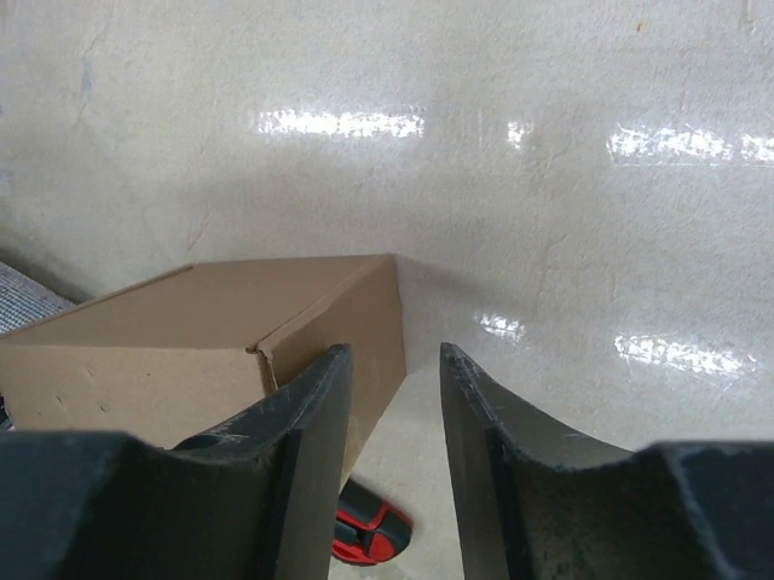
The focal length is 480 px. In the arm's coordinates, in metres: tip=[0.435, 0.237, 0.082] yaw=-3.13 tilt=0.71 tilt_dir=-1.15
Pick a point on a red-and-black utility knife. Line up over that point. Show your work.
Red-and-black utility knife: pixel (371, 531)
Where the gripper would land: (442, 305)
Error right in the picture ≈ -0.031 m
Error up in the picture ≈ -0.118 m
Picture right, in the arm's axes = (cos(yaw), sin(yaw)) = (cos(-3.13), sin(-3.13)) = (-1.000, -0.012)
Picture up, in the arm's axes = (-sin(yaw), cos(yaw)) = (0.012, -1.000)
Move = error right × picture right + error up × picture up = -0.031 × (-1.000, -0.012) + (-0.118) × (0.012, -1.000) = (0.030, 0.118) m
Target = tip + move = (0.435, 0.237) + (0.030, 0.118) = (0.465, 0.355) m
Distance to move = √(0.030² + 0.118²) = 0.122 m
Lined up before moving (within 0.02 m)? 0.122 ≥ 0.02, so no
